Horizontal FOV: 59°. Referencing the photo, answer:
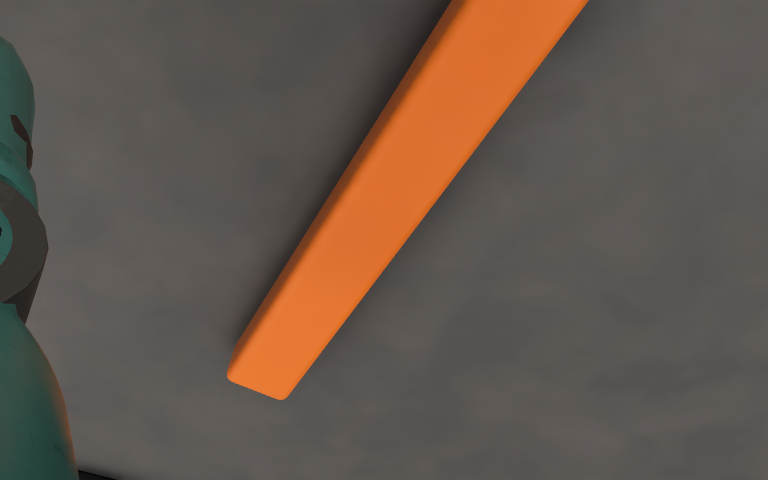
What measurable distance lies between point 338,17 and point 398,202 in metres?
0.06

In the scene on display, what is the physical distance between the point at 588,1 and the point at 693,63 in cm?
4.2

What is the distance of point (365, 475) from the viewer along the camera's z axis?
377 millimetres

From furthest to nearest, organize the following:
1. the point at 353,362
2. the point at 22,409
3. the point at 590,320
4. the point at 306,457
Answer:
the point at 306,457, the point at 353,362, the point at 590,320, the point at 22,409

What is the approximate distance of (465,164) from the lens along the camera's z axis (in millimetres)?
247

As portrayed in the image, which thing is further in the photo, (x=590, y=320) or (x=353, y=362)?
(x=353, y=362)

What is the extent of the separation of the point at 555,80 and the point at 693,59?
0.142ft

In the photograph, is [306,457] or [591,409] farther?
[306,457]

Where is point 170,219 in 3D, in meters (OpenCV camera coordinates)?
(-0.086, -0.008, 0.272)

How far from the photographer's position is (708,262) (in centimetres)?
26.8

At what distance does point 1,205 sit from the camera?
0.254 feet

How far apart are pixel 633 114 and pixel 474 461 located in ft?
0.69

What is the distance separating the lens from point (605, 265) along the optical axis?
0.894ft

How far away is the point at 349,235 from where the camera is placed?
243mm

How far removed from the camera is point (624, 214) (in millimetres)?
256

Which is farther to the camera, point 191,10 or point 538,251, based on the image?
point 538,251

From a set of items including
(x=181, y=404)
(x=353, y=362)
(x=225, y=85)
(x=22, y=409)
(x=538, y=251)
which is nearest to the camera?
(x=22, y=409)

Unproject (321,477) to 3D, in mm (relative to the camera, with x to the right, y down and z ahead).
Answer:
(-35, 134, 381)

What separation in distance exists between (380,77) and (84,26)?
99mm

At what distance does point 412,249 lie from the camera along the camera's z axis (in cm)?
27.3

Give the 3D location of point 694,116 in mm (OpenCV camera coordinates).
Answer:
(105, -42, 229)

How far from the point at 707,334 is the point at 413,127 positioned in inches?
6.71

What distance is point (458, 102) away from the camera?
20.8 centimetres
